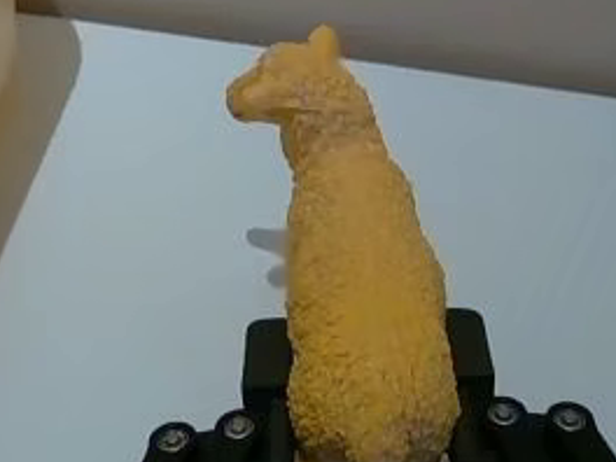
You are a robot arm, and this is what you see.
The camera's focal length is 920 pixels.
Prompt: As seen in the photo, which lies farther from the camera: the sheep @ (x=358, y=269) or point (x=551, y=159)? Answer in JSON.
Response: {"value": "point (x=551, y=159)"}

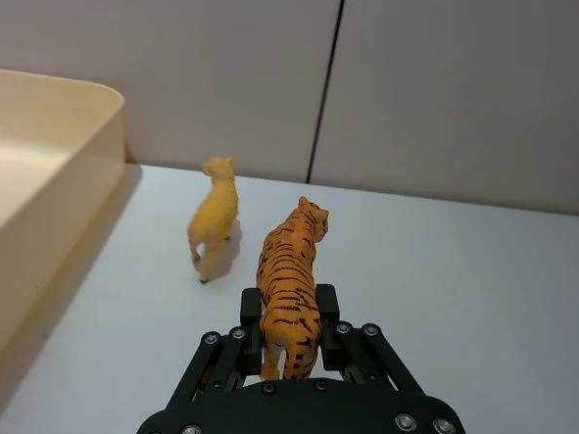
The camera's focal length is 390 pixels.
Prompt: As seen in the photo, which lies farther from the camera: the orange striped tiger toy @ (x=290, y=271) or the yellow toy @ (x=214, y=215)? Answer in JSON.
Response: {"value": "yellow toy"}

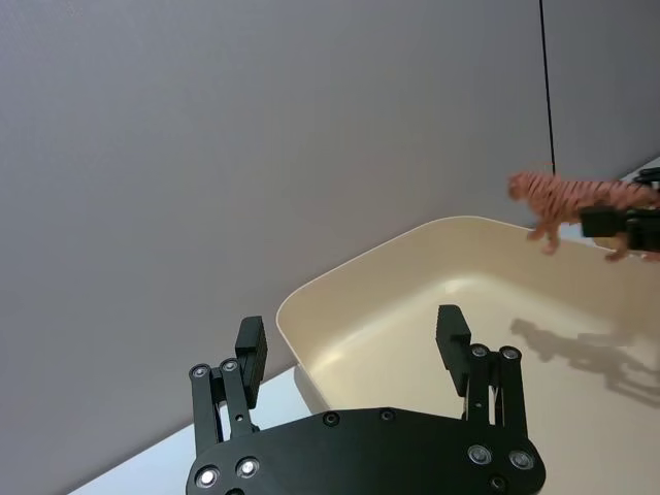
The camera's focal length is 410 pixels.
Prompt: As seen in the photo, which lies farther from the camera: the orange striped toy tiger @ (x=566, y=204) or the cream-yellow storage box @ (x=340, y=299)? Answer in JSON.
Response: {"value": "cream-yellow storage box"}

